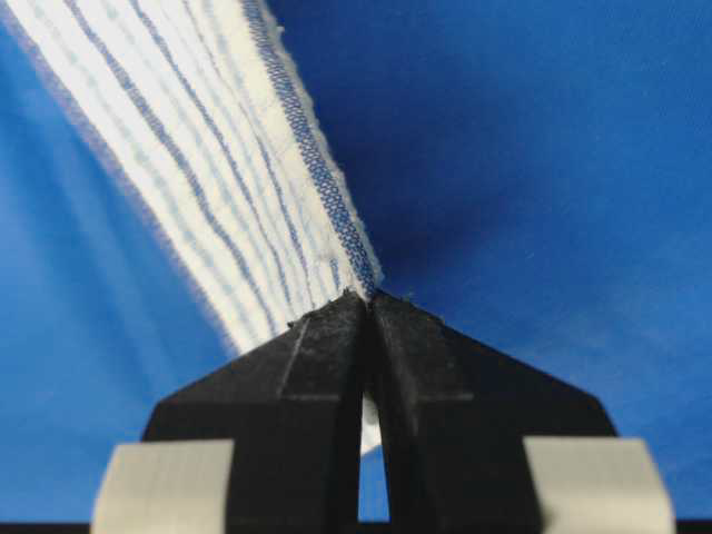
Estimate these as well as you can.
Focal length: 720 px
Q1. Give me the range from the camera to pixel x=50, y=476.
A1. Roughly 264 mm.

Q2. If you measured straight from pixel x=20, y=487 to pixel x=50, y=476 with a ruler, what would you get?
A2. Just about 13 mm.

Q3. Please report the distance between the lens and pixel x=29, y=473.
A3. About 263 mm.

